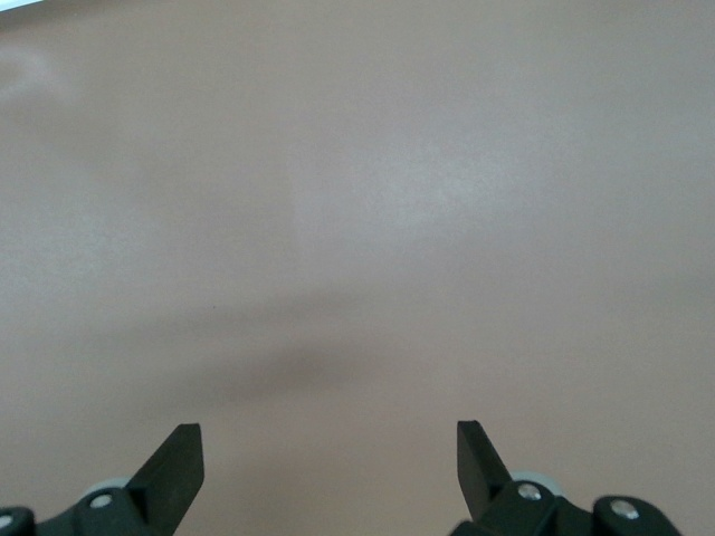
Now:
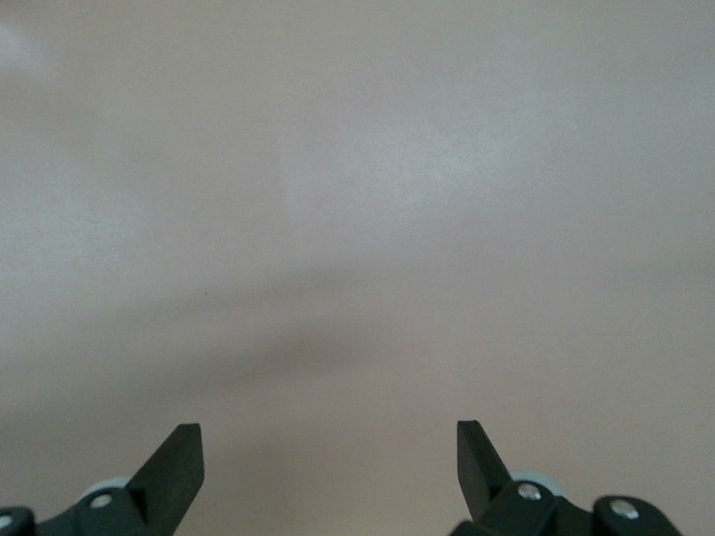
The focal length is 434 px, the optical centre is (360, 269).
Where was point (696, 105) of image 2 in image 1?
[690, 132]
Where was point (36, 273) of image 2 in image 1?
[51, 284]
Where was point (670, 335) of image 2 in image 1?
[670, 355]
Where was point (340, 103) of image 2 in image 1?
[348, 126]
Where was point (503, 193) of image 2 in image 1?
[505, 214]
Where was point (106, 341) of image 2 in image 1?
[116, 352]
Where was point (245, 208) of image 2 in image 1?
[255, 225]
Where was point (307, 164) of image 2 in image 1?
[316, 184]
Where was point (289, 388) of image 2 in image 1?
[294, 401]
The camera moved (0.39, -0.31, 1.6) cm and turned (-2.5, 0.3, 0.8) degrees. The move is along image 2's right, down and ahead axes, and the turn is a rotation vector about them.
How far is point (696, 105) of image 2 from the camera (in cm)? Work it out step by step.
Match in image 1: (690, 132)
Lens distortion: small
With the camera's turn undone = (690, 132) rotated by (2.5, -0.3, -0.8) degrees = (689, 107)
Parallax in x = 689 − 696 = -7 px, too small to triangulate
Depth by eye ≈ 54.4 cm
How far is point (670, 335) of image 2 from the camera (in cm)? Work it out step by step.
Match in image 1: (670, 355)
Lens distortion: small
With the camera's turn undone = (670, 355) rotated by (2.5, -0.3, -0.8) degrees = (665, 331)
Parallax in x = 665 − 670 = -5 px, too small to triangulate
Depth by eye ≈ 58.6 cm
